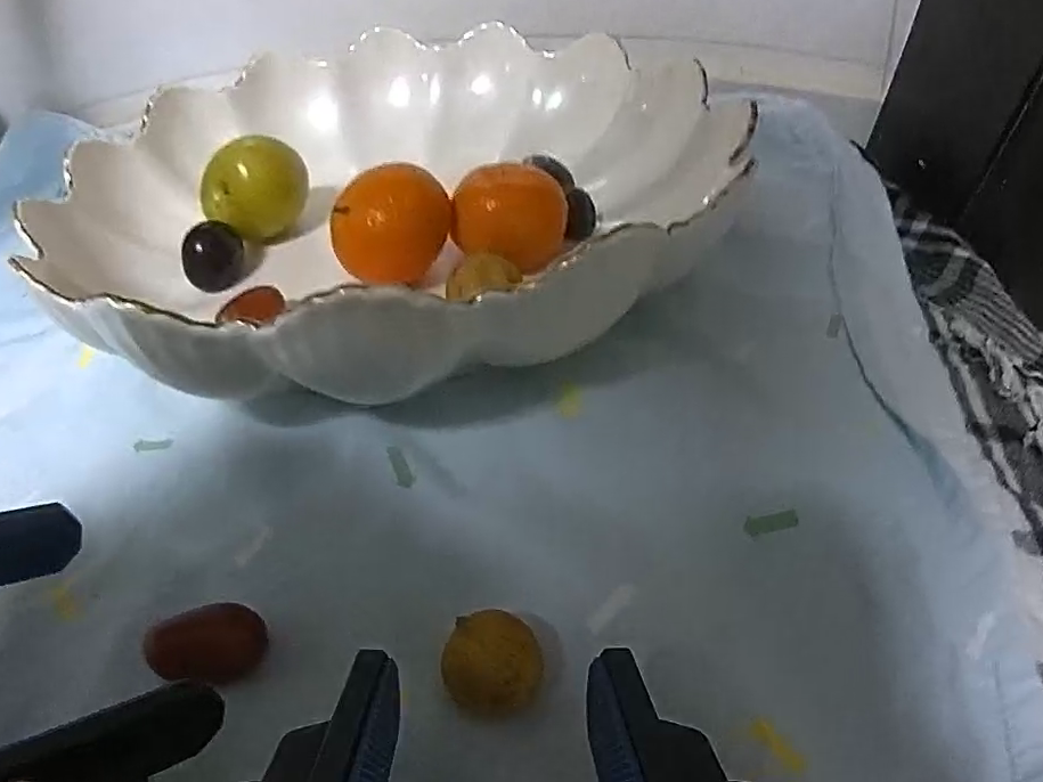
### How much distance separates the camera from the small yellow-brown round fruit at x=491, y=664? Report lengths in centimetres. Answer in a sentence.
Seen from the camera, the small yellow-brown round fruit at x=491, y=664 lies at a depth of 14.2 centimetres.

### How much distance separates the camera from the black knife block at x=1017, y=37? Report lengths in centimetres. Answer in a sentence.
Seen from the camera, the black knife block at x=1017, y=37 lies at a depth of 17.8 centimetres.

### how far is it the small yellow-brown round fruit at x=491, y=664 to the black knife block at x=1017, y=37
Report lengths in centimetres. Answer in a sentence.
The small yellow-brown round fruit at x=491, y=664 and the black knife block at x=1017, y=37 are 30.2 centimetres apart.

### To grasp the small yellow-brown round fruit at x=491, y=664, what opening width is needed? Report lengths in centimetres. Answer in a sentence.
Measured across, the small yellow-brown round fruit at x=491, y=664 comes to 2.2 centimetres.

